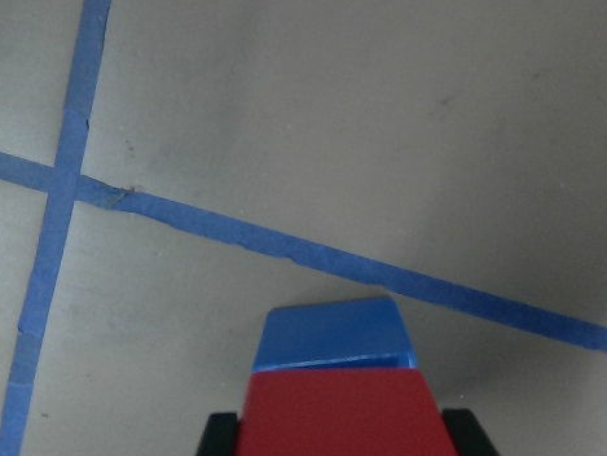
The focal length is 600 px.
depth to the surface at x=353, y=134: 8.4 inches
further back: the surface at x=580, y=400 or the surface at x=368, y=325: The surface at x=580, y=400
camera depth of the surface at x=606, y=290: 8.8 inches
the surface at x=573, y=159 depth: 8.4 inches
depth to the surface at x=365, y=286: 8.8 inches
